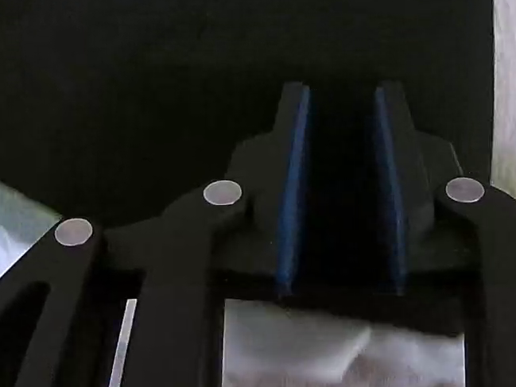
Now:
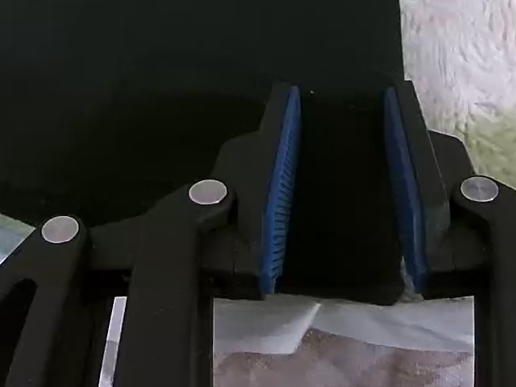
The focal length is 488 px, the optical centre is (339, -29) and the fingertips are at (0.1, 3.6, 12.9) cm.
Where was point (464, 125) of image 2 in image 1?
out of view
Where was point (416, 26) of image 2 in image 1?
[505, 63]
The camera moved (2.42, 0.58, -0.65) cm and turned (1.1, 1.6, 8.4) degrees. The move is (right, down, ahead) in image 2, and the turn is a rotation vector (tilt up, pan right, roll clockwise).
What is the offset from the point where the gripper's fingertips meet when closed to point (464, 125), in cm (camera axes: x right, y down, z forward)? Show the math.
Match in image 1: out of view, so can't triangulate
Estimated depth ≈ 11.6 cm
Right of the camera ≈ 3.2 cm
Down from the camera ≈ 3.9 cm
From the fingertips = (right, down, depth) − fingertips = (3.2, 3.9, 11.6) − (0.1, 3.6, 12.9) = (3.1, 0.3, -1.3) cm
Is that point where the fingertips would close? maybe
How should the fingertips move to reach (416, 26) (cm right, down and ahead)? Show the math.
Match in image 1: (505, 63)
Lens distortion: too large to triangulate
Estimated depth ≈ 13.8 cm
Right of the camera = (x − centre x) × depth ÷ focal length = (416 − 339) × 13.8 ÷ 488 = 2.2 cm
Down from the camera = (y − centre y) × depth ÷ focal length = (26 − (-29)) × 13.8 ÷ 488 = 1.6 cm
From the fingertips = (right, down, depth) − fingertips = (2.2, 1.6, 13.8) − (0.1, 3.6, 12.9) = (2.1, -2.0, 0.9) cm
Is that point where the fingertips would close? maybe
